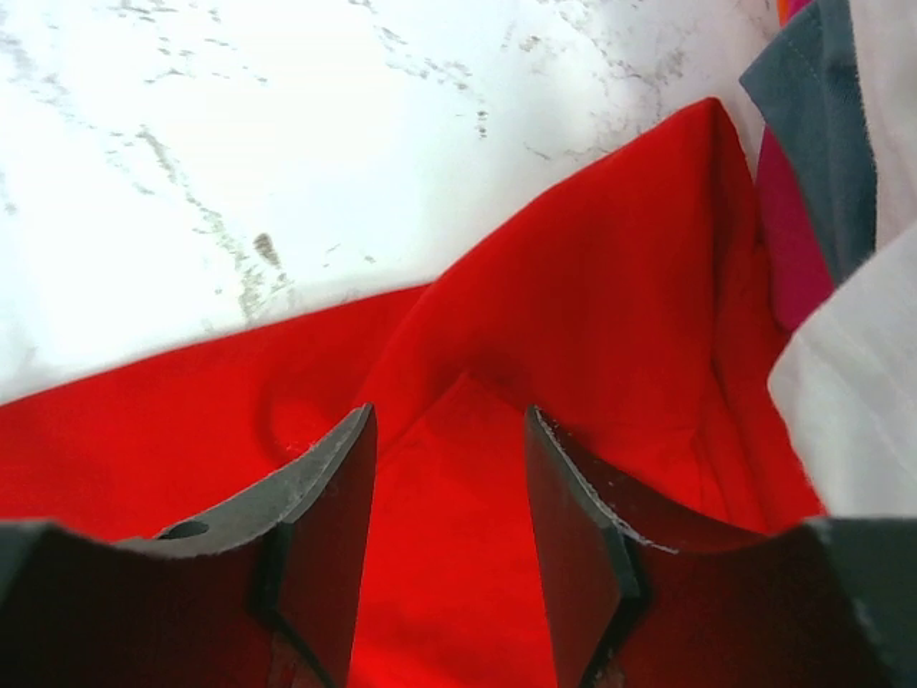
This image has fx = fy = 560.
<question>What's the approach distance from the fingertips to the red cloth at (612, 308)? Reply in plain English.</question>
<answer>To be level with the red cloth at (612, 308), the gripper must still advance 35 millimetres.</answer>
<question>how much do we shift the wrist sideways to center the fingers on the red cloth at (612, 308)
Reply in plain English.</question>
<answer>In the left-right direction, the red cloth at (612, 308) is displaced from the claw by 48 millimetres to the right.</answer>
